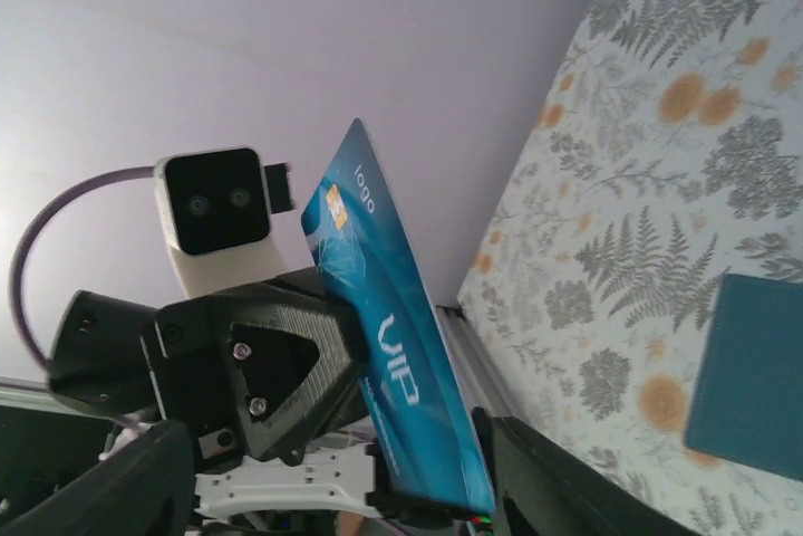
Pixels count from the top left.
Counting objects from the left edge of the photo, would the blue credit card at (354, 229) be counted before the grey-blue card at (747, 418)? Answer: Yes
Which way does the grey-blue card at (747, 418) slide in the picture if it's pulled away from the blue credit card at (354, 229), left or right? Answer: Right
